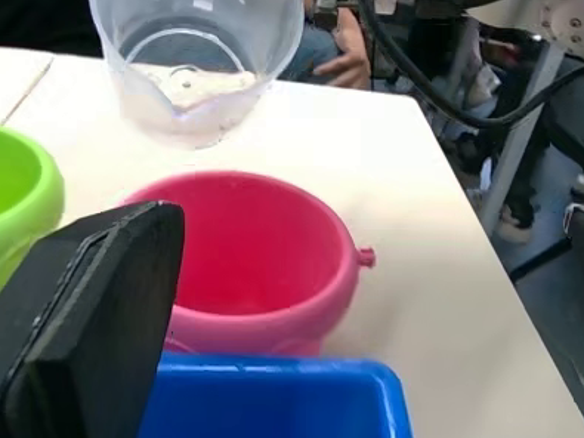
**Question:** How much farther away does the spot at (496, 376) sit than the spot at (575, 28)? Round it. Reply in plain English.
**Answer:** The spot at (496, 376) is 0.05 meters farther back.

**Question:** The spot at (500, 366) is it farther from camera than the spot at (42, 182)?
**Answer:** yep

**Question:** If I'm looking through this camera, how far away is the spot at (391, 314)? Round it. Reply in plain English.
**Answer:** About 0.37 meters.

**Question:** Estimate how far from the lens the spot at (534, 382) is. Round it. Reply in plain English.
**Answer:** Maybe 0.35 meters.

